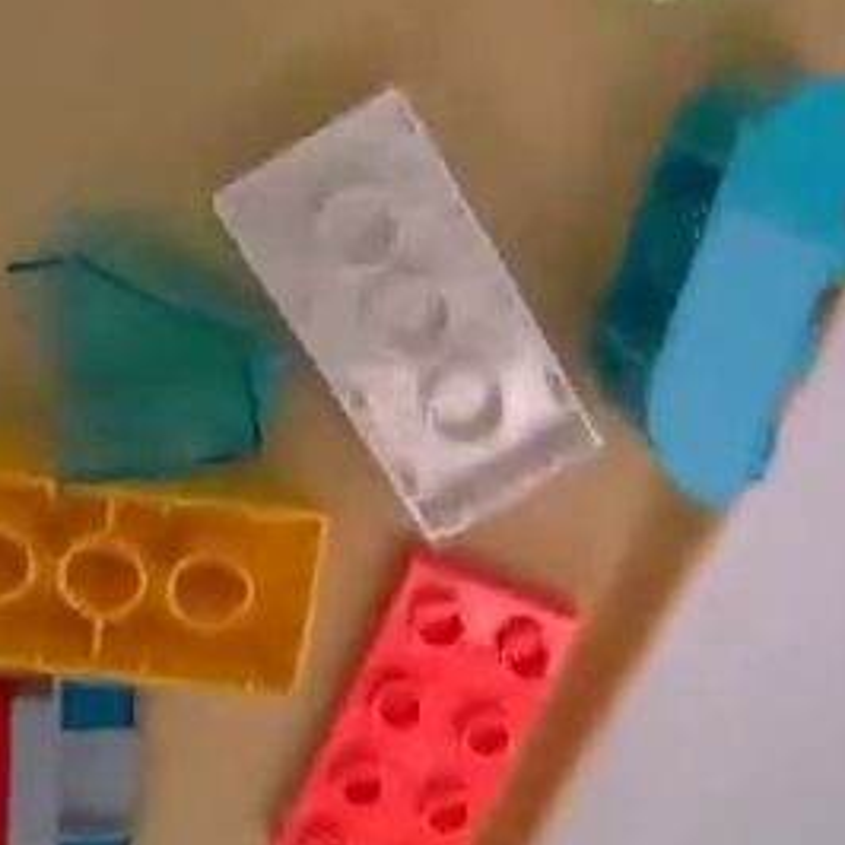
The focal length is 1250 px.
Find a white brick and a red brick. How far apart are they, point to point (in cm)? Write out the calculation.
White brick: pixel (408, 312), depth ≈ 18.5 cm
Red brick: pixel (420, 732), depth ≈ 21.0 cm
Gap in the image plane ≈ 6.9 cm
Depth gap = 21.0 - 18.5 = 2.5 cm
Total distance = √(gap in the image plane² + depth gap²) = √(6.9² + 2.5²) = 7.3 cm
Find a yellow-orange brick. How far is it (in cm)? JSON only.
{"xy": [100, 573], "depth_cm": 18.5}
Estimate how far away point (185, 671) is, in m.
0.190
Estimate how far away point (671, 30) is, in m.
0.189
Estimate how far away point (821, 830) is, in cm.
23.9
